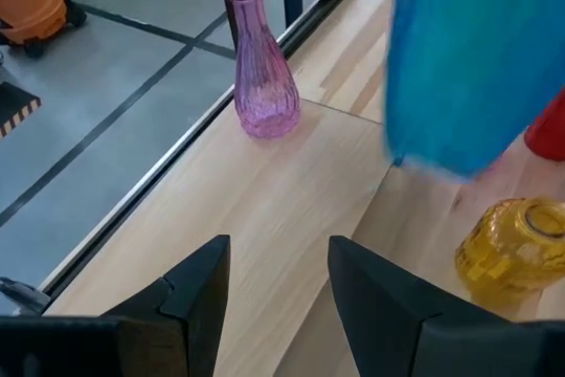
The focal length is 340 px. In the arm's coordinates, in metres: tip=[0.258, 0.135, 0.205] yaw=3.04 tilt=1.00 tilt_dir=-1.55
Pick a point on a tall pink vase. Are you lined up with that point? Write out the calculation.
Tall pink vase: at (266, 90)
Where the gripper would land if lowered vertically: (315, 367)
Error right in the picture ≈ -0.017 m
Error up in the picture ≈ 0.220 m
Picture right, in the arm's axes = (cos(yaw), sin(yaw)) = (cos(3.04), sin(3.04)) = (-0.995, 0.101)
Picture up, in the arm's axes = (-sin(yaw), cos(yaw)) = (-0.101, -0.995)
Move = error right × picture right + error up × picture up = -0.017 × (-0.995, 0.101) + 0.220 × (-0.101, -0.995) = (-0.005, -0.221) m
New position = tip + move = (0.258, 0.135) + (-0.005, -0.221) = (0.253, -0.086) m
Length of the move = √((-0.005)² + (-0.221)²) = 0.221 m
Lined up (within 0.02 m)? 0.221 ≥ 0.02, so no
